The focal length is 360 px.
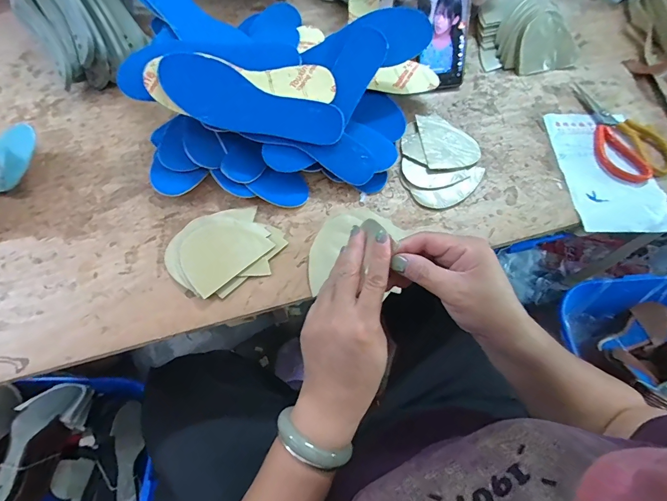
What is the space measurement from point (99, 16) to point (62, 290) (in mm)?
424

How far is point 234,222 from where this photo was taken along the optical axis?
0.455m

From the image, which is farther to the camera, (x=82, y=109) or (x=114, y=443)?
(x=114, y=443)

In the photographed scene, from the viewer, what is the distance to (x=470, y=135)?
0.538m

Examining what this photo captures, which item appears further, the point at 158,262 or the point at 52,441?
the point at 52,441

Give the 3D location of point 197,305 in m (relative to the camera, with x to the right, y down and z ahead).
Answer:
(-0.162, 0.066, 0.423)

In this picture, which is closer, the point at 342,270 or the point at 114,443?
the point at 342,270

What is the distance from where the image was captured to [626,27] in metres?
0.632

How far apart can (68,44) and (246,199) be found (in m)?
0.367

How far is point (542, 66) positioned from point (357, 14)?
12.70 inches

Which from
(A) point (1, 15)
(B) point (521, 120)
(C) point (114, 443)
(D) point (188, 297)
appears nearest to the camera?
(D) point (188, 297)

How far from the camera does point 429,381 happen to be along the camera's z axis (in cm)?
54.0

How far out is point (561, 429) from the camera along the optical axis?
24.7cm

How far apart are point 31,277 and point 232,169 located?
0.919 ft

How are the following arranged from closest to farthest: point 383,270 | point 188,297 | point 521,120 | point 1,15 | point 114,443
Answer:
1. point 383,270
2. point 188,297
3. point 521,120
4. point 1,15
5. point 114,443

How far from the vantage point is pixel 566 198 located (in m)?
0.485

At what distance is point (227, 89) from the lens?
0.442 metres

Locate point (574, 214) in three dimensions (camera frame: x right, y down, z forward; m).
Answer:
(0.322, -0.047, 0.476)

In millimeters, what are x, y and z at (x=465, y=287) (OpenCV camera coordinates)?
(104, 29, 280)

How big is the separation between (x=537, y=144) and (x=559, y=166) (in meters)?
0.045

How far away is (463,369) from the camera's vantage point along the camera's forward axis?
1.680ft

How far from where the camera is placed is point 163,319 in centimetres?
41.6

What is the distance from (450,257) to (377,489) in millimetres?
178
